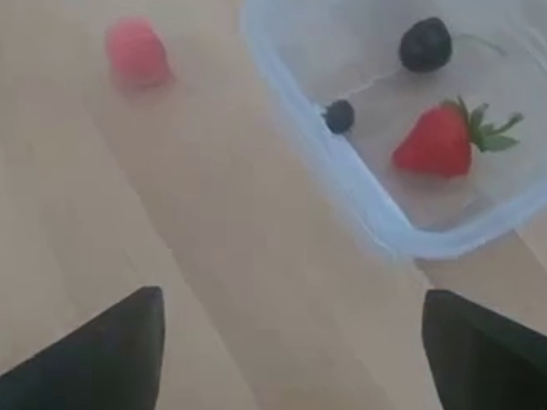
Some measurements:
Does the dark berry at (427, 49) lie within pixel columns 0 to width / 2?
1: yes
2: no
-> 2
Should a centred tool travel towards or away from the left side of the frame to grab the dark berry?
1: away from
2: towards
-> 1
